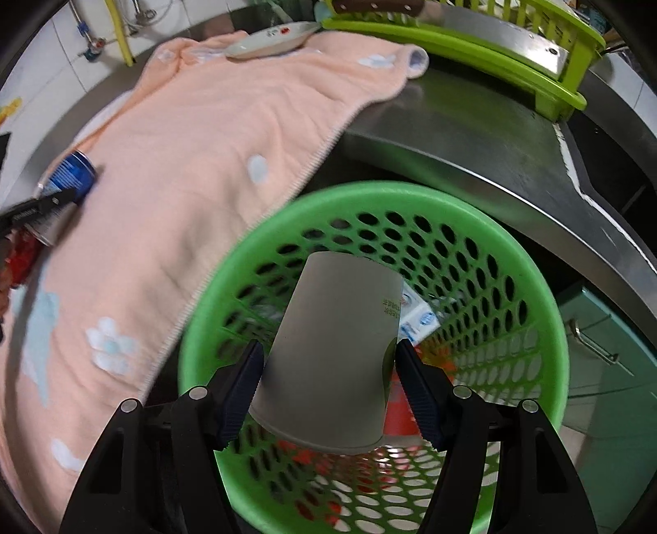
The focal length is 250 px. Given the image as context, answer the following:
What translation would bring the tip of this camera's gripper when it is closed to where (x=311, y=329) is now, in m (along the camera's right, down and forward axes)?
(-0.008, -0.016, -0.029)

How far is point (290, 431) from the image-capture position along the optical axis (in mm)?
83

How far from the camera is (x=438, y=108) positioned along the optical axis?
0.608 feet

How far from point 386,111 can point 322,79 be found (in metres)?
0.073

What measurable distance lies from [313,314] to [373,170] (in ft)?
0.542

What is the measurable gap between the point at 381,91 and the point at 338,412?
244 millimetres

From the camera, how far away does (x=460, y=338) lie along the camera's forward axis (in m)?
0.255

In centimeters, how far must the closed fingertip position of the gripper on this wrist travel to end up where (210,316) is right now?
8.5

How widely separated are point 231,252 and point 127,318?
0.299 ft

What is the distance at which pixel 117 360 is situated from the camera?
0.125 meters

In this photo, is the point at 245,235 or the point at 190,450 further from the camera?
the point at 245,235

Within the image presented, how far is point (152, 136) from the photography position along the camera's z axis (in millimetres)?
210

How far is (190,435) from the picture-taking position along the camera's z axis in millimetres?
53

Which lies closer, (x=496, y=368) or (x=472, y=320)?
(x=496, y=368)

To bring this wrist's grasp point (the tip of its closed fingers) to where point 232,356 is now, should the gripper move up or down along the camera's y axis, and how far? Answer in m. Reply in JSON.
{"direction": "down", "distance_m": 0.022}

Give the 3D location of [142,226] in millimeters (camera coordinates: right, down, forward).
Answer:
(-135, -39, 146)

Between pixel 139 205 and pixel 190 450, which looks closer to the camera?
pixel 190 450

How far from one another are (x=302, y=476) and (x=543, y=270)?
28.2 centimetres

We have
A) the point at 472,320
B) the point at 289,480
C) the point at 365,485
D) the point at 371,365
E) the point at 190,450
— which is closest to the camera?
the point at 190,450

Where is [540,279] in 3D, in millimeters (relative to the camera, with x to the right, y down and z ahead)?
(158, 0, 138)

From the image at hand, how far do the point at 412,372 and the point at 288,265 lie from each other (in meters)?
0.143

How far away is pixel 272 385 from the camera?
0.313ft

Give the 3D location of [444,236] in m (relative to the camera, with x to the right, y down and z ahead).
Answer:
(0.099, -0.037, 0.195)

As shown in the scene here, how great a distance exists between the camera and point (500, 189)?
0.143 meters

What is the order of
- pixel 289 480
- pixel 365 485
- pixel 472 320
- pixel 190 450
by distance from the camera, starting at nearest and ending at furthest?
pixel 190 450 → pixel 289 480 → pixel 365 485 → pixel 472 320

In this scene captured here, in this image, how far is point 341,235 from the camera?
0.698 feet

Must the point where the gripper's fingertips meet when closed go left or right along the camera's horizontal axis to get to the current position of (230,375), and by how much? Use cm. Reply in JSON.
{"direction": "left", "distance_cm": 3.7}
